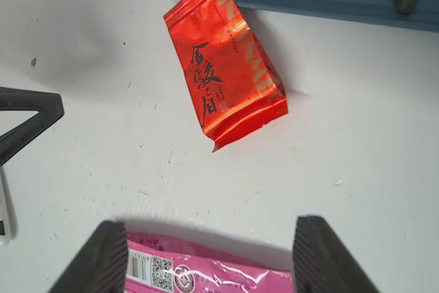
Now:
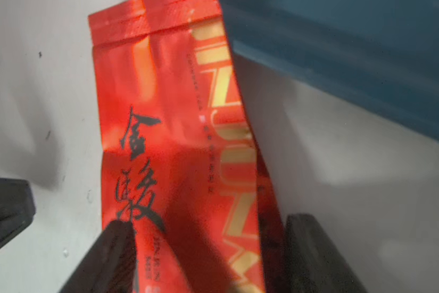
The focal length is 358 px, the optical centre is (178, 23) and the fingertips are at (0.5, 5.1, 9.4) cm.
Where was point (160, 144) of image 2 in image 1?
[210, 51]
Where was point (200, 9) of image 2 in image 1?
out of view
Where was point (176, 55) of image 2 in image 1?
[209, 10]
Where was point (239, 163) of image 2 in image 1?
[244, 37]
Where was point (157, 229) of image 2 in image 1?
[218, 83]
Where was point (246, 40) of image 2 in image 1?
[241, 0]
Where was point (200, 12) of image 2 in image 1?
out of view
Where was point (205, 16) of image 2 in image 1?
out of view
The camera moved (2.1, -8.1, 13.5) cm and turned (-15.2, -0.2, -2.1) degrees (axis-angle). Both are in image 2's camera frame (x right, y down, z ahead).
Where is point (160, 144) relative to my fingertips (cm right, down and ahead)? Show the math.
Same point in image 1: (210, 51)
Lens distortion: small
Corrected for the turn = (210, 51) rotated by (15.2, 0.2, 2.1) degrees = (212, -44)
Parallax in y = -44 − 144 = -188 px
Pixels from centre = -44 − 23 = -67 px
Depth = (focal length × move down − pixels from centre × move ahead) ÷ parallax = (358 × (-8.1) − (-67) × 13.5) ÷ (-188) = (-2899.8 − (-904.5)) ÷ (-188) = -1995.3 ÷ (-188) = 10.6 cm
Right of the camera ≈ -0.6 cm
Down from the camera ≈ 3.3 cm
From the fingertips = (right, down, depth) − fingertips = (-0.6, 3.3, 10.6) − (0.5, 5.1, 9.4) = (-1.1, -1.8, 1.2) cm
Between the fingers? no
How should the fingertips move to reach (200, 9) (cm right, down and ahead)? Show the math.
Same point in image 1: out of view, so can't triangulate
Depth by eye ≈ 9.6 cm
Right of the camera = (x − centre x) × depth ÷ focal length = (200 − 178) × 9.6 ÷ 358 = 0.6 cm
Down from the camera = (y − centre y) × depth ÷ focal length = (9 − 23) × 9.6 ÷ 358 = -0.4 cm
From the fingertips = (right, down, depth) − fingertips = (0.6, -0.4, 9.6) − (0.5, 5.1, 9.4) = (0.1, -5.5, 0.2) cm
Between the fingers? no
